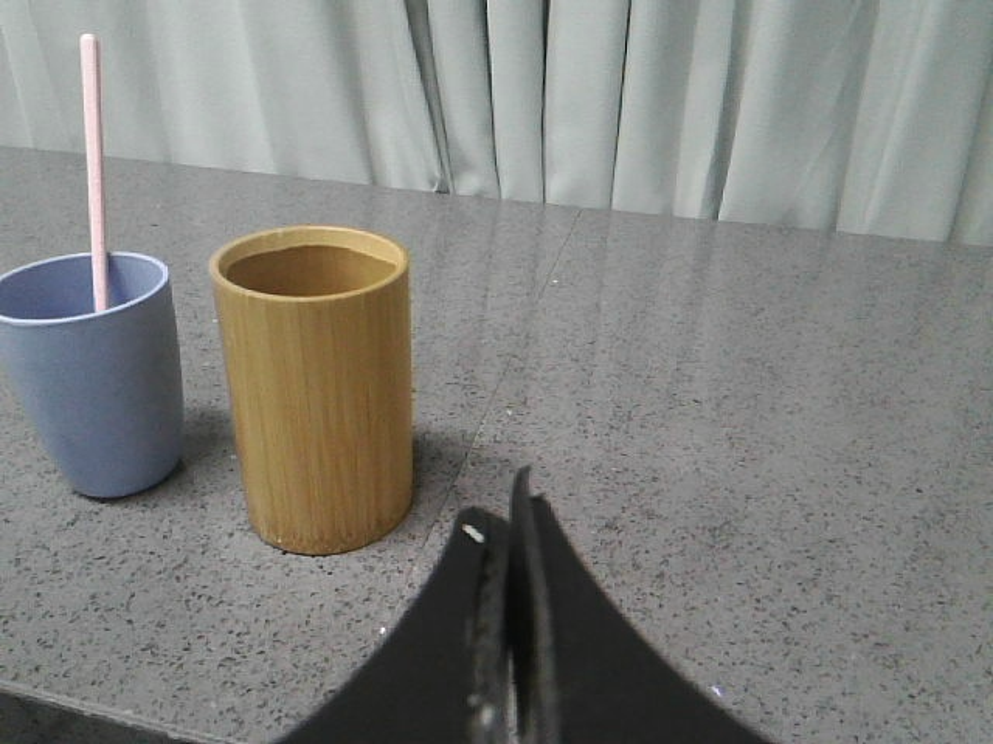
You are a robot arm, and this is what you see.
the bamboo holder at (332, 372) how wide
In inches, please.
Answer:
3.0 inches
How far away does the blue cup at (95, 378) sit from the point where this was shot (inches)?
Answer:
13.4 inches
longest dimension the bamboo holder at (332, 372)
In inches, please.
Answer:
5.9 inches
